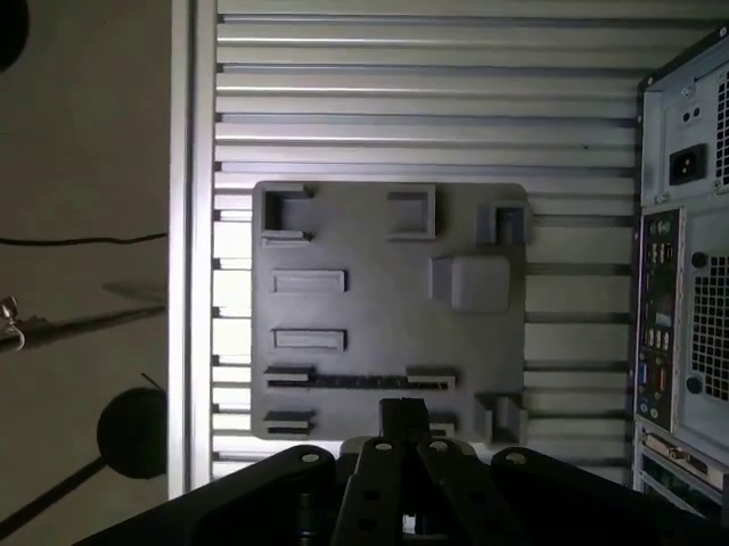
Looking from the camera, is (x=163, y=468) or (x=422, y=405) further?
(x=163, y=468)

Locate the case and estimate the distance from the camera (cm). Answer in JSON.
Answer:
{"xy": [684, 286], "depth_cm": 29.9}

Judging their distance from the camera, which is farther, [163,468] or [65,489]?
[163,468]

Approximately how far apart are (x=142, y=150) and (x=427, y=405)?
1.105m

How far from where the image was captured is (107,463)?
102.6 centimetres

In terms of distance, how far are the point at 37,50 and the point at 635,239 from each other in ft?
4.744

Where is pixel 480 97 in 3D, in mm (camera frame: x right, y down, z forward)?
(92, -144, 357)

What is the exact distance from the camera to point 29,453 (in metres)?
1.187

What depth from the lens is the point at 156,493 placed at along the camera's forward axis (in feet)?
3.872

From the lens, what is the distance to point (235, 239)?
364mm

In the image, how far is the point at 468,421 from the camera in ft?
1.168

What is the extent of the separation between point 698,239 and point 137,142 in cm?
123.1

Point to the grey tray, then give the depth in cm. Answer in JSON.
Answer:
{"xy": [376, 233], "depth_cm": 35.5}

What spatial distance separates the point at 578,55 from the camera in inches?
13.96

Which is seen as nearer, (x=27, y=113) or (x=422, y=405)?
(x=422, y=405)

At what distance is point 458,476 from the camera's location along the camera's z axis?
3.83 inches

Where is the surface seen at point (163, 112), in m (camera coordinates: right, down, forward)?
(-0.522, -0.430, 1.156)

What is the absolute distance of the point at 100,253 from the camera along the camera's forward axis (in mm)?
1169

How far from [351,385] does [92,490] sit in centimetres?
119.8
